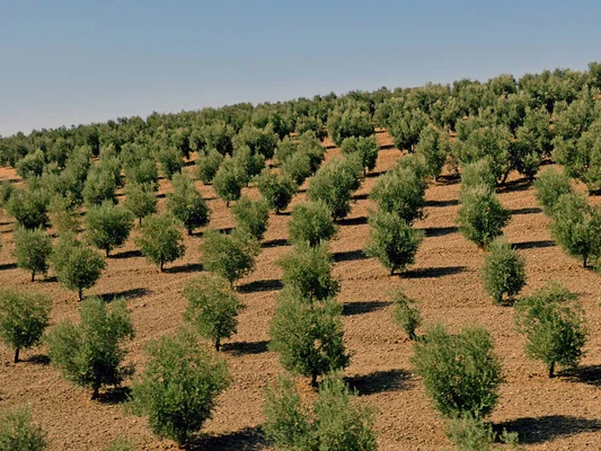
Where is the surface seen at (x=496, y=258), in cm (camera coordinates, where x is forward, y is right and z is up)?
(4061, 1293, -219)

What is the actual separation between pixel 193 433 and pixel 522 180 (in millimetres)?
59855

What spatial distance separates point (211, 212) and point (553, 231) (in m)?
39.9

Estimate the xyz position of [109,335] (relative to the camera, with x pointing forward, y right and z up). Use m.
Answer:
(33.94, -10.62, -6.13)

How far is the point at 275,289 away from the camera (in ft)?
163

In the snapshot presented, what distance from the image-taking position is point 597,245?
44.8 metres

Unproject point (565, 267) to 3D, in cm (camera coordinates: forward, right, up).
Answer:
(4677, 2007, -320)

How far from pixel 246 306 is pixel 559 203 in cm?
2647

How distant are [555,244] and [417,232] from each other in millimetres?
12538

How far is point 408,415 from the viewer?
95.6ft

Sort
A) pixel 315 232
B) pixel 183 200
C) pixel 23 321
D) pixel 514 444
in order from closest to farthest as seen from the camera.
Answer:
pixel 514 444, pixel 23 321, pixel 315 232, pixel 183 200

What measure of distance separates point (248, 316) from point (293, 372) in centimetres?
1251

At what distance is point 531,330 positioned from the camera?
32044mm

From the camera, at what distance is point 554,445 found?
83.7 ft

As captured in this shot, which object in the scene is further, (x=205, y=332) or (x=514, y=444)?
(x=205, y=332)

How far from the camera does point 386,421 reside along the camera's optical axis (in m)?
28.7

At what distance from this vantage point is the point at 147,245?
5589cm

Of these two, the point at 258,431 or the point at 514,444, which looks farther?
the point at 258,431

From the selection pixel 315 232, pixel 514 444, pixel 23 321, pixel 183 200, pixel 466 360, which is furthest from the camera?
pixel 183 200

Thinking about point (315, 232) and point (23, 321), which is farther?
point (315, 232)

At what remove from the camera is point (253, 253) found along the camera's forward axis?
50970 millimetres

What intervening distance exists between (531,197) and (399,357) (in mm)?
39460

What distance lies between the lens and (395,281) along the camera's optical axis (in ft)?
161
